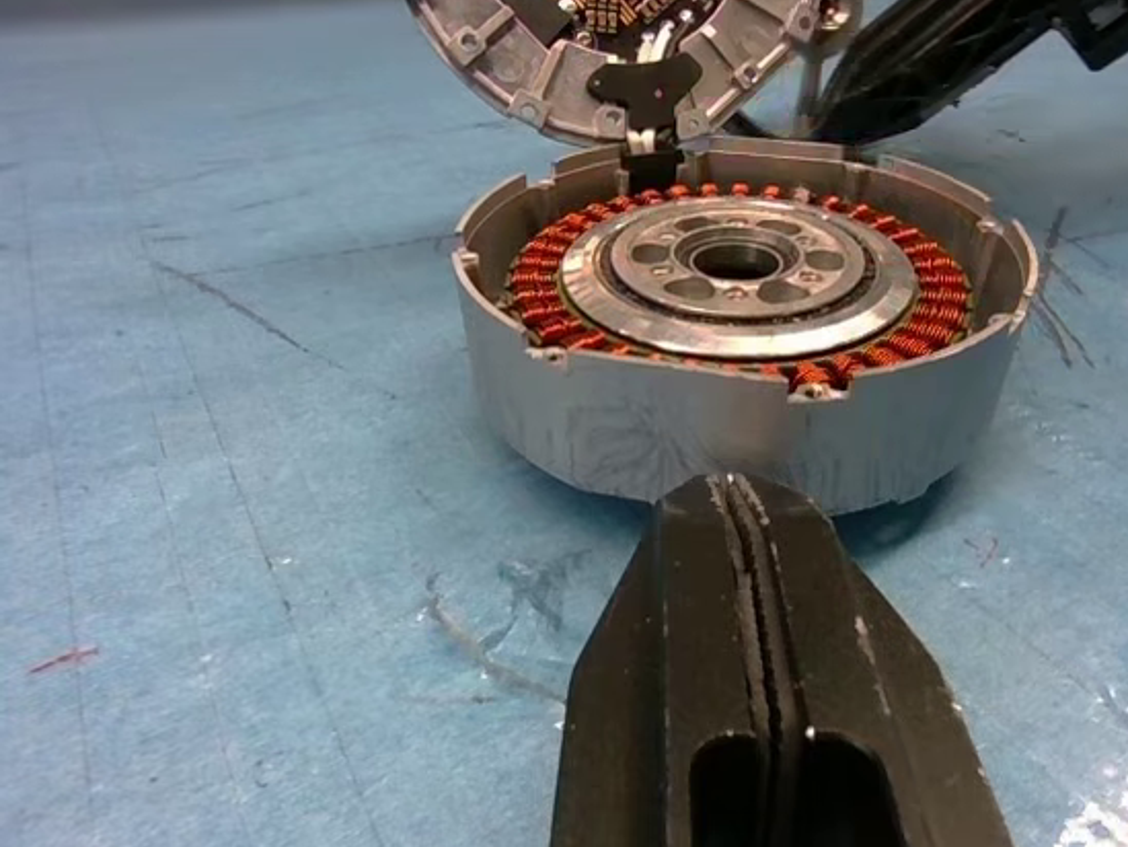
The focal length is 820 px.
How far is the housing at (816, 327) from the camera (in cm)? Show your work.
Real size ≈ 8.5 cm
Opposite edges: (464, 304), (1015, 341)
Size in pixels = √((1015 - 464)² + (341 - 304)²) = 552 px
Depth = focal length × real size / size in pixels = 820 × 8.5 / 552 = 12.6 cm
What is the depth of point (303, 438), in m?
0.15
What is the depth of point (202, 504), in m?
0.13
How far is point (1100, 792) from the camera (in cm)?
9.9
